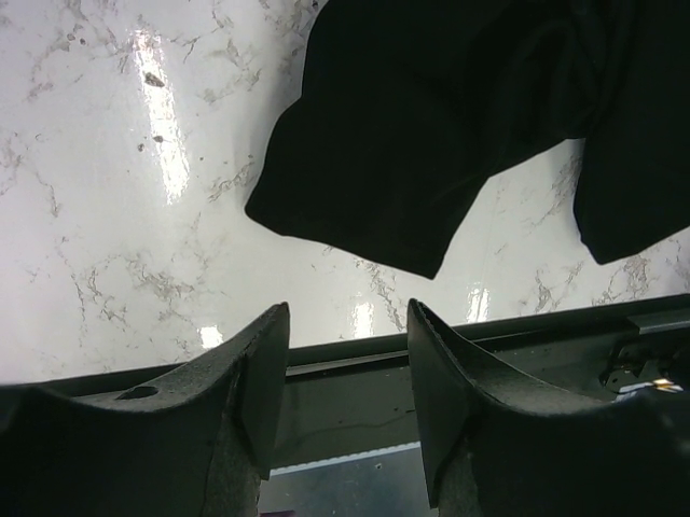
The camera depth at the point at column 467, row 225 is 342 mm.
The camera depth at the point at column 617, row 147 is 292 mm.
The camera depth at the point at column 124, row 289 is 304 mm.
The camera depth at the point at column 366, row 442 is 443 mm.
The camera depth at the point at column 528, row 243 is 366 mm.
